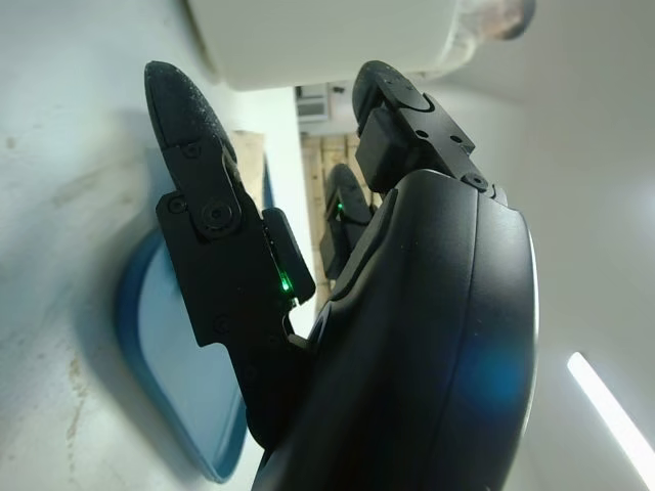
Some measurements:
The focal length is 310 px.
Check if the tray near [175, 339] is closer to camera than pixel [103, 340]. no
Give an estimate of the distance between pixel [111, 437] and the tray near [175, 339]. 4.8 cm
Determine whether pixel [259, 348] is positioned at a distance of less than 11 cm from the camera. yes
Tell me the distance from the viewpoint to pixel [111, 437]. 12.9 cm
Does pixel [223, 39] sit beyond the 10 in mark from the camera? no
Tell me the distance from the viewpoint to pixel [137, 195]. 14.9 cm
